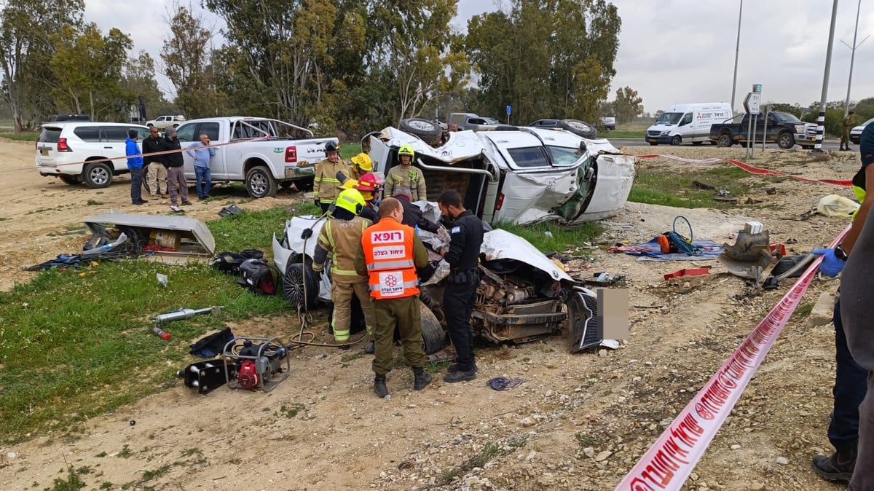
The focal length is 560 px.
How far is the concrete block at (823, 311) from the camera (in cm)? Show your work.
Edge pixels: (824, 292), (819, 326)
Real span ≈ 28.5 cm
Span in the image = √((824 - 819)² + (326 - 292)²) = 34 px
Distance from the camera = focal length × real span / span in the image = 560 × 28.5 / 34 = 469.4 cm
